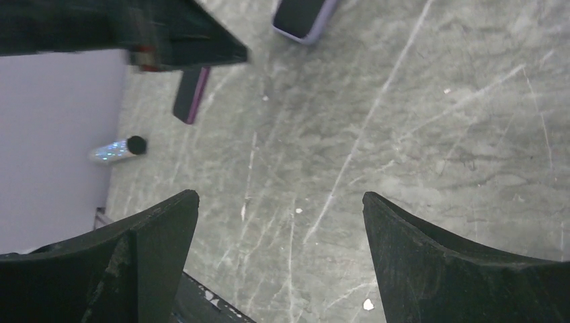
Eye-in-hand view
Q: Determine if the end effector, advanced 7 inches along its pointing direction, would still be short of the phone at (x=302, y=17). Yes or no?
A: Yes.
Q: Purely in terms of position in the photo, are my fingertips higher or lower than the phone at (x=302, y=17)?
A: Lower.
